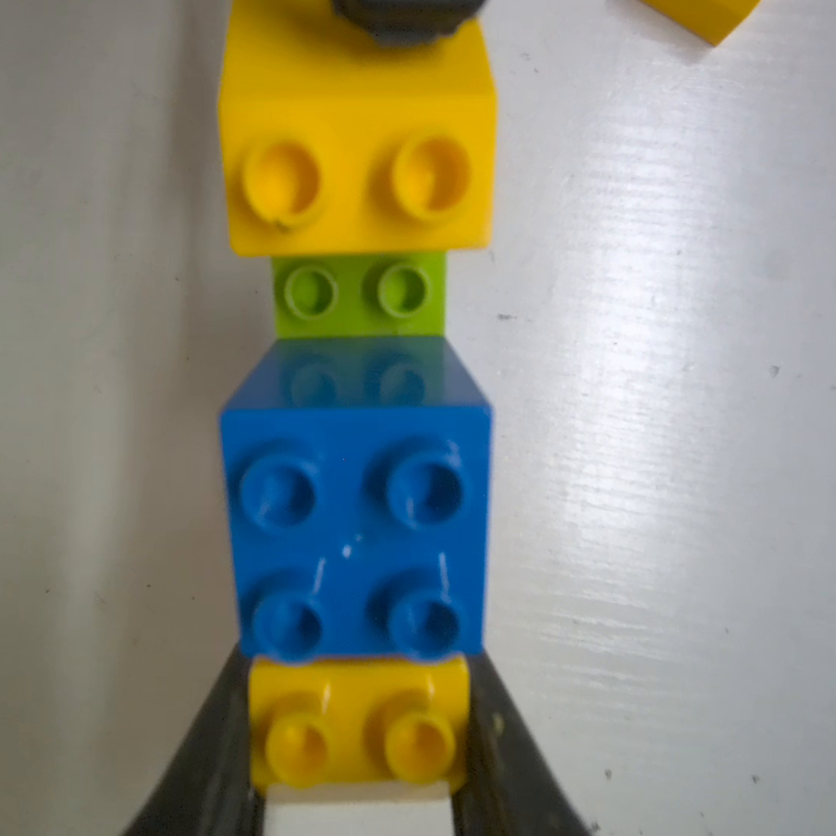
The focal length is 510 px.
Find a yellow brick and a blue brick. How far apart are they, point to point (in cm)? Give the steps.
Yellow brick: pixel (354, 125), depth ≈ 6.4 cm
Blue brick: pixel (318, 527), depth ≈ 6.9 cm
Offset across the image ≈ 4.9 cm
Depth offset = 6.9 − 6.4 = 0.5 cm
Straight-line distance = √(offset across the image² + depth offset²) = √(4.9² + 0.5²) = 4.9 cm
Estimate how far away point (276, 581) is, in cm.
6.9
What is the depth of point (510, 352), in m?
0.16
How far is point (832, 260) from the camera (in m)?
0.15
